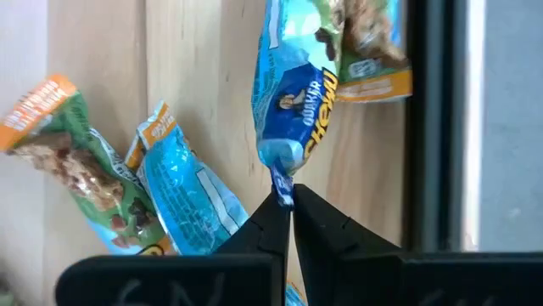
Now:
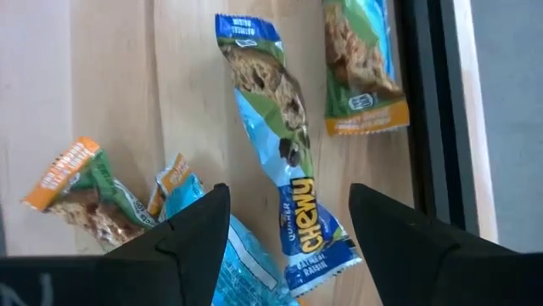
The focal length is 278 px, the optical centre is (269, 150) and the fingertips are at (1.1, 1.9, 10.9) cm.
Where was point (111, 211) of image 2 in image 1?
[85, 158]
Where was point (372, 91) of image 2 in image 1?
[377, 57]
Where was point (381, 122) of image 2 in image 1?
[381, 92]
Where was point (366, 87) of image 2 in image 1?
[370, 52]
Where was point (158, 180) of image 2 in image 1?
[139, 132]
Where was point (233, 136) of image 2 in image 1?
[224, 94]
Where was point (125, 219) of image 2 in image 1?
[101, 170]
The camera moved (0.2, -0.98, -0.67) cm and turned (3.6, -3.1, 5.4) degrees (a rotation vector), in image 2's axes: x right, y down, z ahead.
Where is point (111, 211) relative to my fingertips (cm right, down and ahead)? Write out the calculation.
In image 1: (85, 158)
Lens distortion: small
Without the rotation = (85, 158) rotated by (-3.6, 3.1, -5.4) degrees = (107, 191)
Disparity in y = 191 - 211 = -20 px
Pixels from centre = 191 - 150 = 41 px
Depth = (focal length * move down - pixels from centre * move ahead) / disparity = (278 * (-0.98) - 41 * (-0.67)) / (-20) = (-272.44 - (-27.47)) / (-20) = -244.97 / (-20) = 12.2 cm
Right of the camera = (x - centre x) * depth / focal length = (111 - 269) * 12.2 / 278 = -6.9 cm
Down from the camera = (y - centre y) * depth / focal length = (211 - 150) * 12.2 / 278 = 2.7 cm
From the fingertips = (right, down, depth) - fingertips = (-6.9, 2.7, 12.2) - (1.1, 1.9, 10.9) = (-8.0, 0.8, 1.3) cm
Is that point where the fingertips would close? no
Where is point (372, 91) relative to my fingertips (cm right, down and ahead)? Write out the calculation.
In image 1: (377, 57)
Lens distortion: small
Without the rotation = (377, 57) rotated by (-3.6, 3.1, -5.4) degrees = (384, 64)
Disparity in y = 64 - 91 = -27 px
Pixels from centre = 64 - 150 = -86 px
Depth = (focal length * move down - pixels from centre * move ahead) / disparity = (278 * (-0.98) - (-86) * (-0.67)) / (-27) = (-272.44 - 57.62) / (-27) = -330.06 / (-27) = 12.2 cm
Right of the camera = (x - centre x) * depth / focal length = (372 - 269) * 12.2 / 278 = 4.5 cm
Down from the camera = (y - centre y) * depth / focal length = (91 - 150) * 12.2 / 278 = -2.6 cm
From the fingertips = (right, down, depth) - fingertips = (4.5, -2.6, 12.2) - (1.1, 1.9, 10.9) = (3.4, -4.5, 1.3) cm
Is that point where the fingertips would close? no
